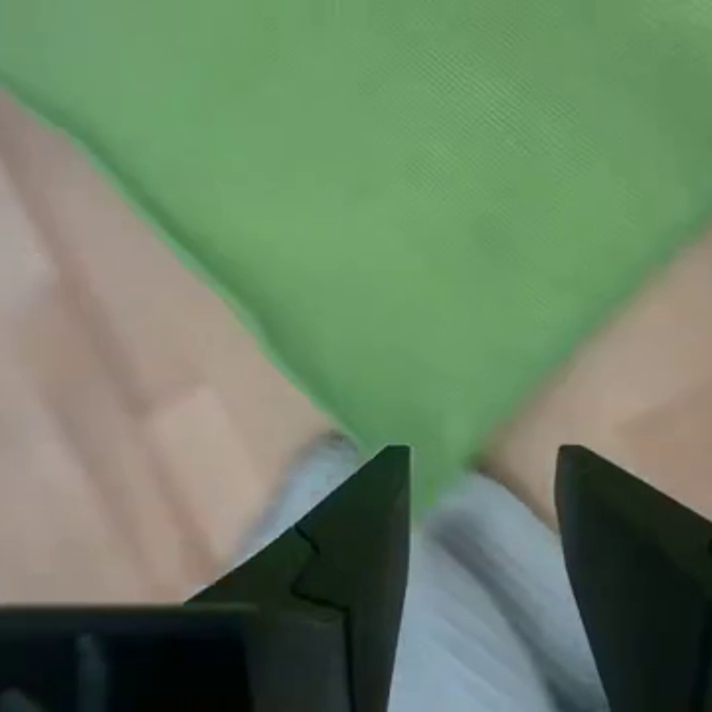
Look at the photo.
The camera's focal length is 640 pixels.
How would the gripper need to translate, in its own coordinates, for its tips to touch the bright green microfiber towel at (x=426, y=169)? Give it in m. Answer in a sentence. Using the gripper's own axes, the move from the fingertips to the bright green microfiber towel is 0.013 metres to the left, 0.040 metres up and 0.124 metres forward.
